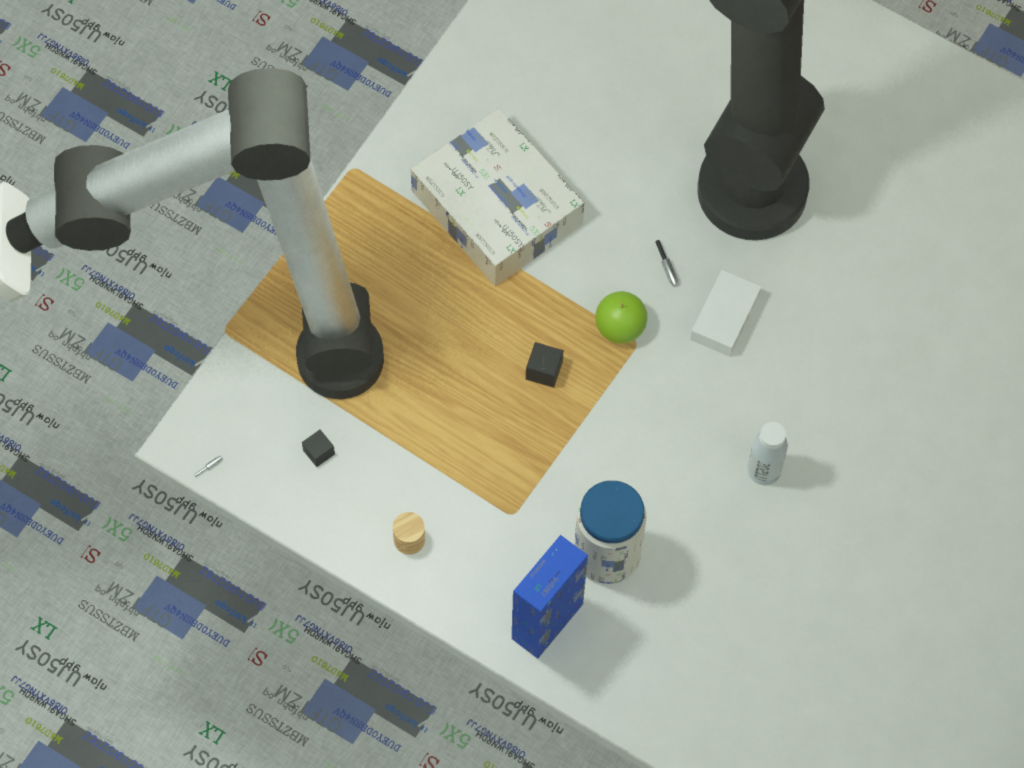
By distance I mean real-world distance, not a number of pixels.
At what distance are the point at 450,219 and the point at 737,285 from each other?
0.37 metres

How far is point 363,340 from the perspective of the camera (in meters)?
3.48

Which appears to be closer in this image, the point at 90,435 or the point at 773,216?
the point at 773,216

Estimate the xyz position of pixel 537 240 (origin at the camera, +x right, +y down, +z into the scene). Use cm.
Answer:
(3.2, -17.9, 361.2)

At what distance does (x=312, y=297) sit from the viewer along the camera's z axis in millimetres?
3352

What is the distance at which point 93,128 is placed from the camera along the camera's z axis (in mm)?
4750

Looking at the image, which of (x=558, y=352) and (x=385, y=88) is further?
(x=385, y=88)

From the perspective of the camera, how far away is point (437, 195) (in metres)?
3.62

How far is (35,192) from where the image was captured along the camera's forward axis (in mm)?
4703

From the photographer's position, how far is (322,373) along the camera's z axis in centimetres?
351.9

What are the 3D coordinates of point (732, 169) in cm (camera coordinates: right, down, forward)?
(27.0, -26.3, 354.2)

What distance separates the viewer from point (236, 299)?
4.63 metres

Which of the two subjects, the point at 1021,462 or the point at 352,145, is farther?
the point at 352,145

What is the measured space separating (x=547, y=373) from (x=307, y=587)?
100.9 cm

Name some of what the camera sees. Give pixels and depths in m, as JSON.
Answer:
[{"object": "bottle", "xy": [768, 454], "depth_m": 3.456}, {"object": "plug", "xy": [667, 266], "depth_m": 3.641}]

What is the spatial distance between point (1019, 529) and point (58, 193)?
1231mm

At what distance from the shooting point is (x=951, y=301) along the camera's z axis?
3639 mm

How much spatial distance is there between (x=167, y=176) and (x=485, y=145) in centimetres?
66.1
